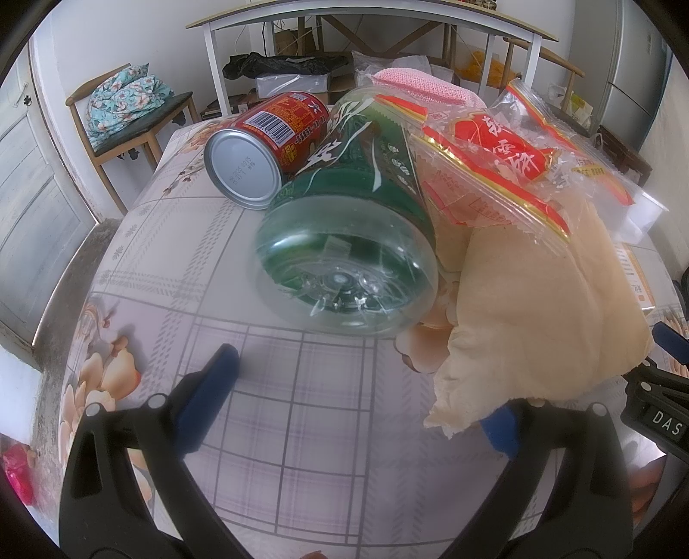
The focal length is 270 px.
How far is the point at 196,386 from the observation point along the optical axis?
0.243ft

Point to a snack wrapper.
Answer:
[500, 168]

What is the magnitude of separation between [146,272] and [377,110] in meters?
0.184

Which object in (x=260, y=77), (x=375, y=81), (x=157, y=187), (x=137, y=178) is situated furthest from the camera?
(x=137, y=178)

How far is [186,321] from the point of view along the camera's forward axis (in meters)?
0.128

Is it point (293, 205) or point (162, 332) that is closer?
point (293, 205)

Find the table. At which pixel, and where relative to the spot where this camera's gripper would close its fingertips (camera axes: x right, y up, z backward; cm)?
[302, 409], offset (-1.9, -2.5, 2.6)

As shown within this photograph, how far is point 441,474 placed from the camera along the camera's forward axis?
0.084 meters

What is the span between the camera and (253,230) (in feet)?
0.550

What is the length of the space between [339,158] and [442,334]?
0.095 m

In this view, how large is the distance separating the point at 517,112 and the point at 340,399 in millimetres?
213

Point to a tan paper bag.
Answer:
(538, 310)

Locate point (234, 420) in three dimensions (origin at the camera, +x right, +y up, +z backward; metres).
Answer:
(-0.051, -0.067, -0.099)

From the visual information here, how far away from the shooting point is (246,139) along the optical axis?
134 millimetres

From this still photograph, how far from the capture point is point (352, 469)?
88 mm

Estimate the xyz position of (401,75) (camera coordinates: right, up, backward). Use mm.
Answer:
(45, 163, -169)

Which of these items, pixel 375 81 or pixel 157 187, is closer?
pixel 375 81

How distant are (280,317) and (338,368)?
38mm

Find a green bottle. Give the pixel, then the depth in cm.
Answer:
[349,241], 7.6 cm

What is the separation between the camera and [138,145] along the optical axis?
61.9 centimetres

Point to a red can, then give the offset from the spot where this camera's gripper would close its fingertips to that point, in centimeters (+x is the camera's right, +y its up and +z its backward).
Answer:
(267,146), offset (-4.6, 10.9, -0.7)

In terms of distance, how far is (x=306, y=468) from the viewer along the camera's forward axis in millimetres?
88
